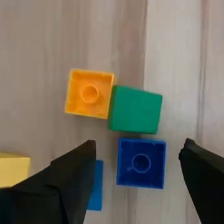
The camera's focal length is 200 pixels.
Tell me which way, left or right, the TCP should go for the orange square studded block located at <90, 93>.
That's left.
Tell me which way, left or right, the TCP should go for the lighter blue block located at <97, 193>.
That's left.
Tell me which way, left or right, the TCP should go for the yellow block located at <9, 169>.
That's left.
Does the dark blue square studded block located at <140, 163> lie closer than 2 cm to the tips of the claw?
nope
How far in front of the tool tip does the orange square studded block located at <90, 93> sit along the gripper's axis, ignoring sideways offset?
Roughly 41 mm ahead of the tips.
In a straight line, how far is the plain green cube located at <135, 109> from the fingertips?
Distance is 32 mm.
